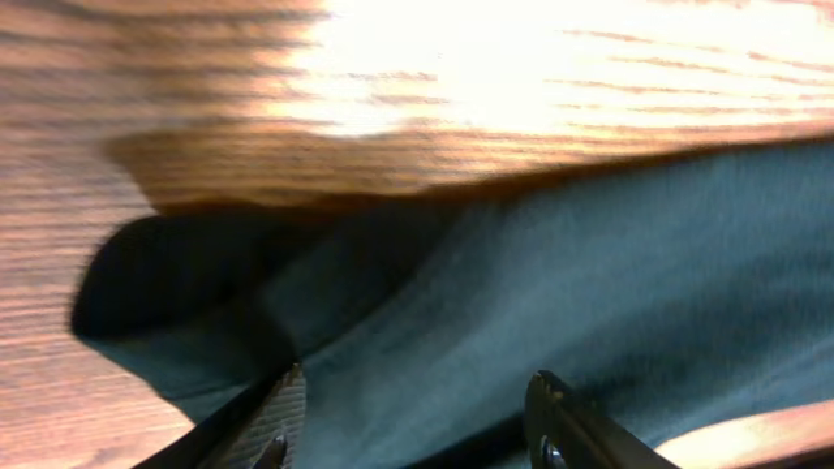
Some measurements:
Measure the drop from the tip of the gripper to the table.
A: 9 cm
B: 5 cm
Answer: B
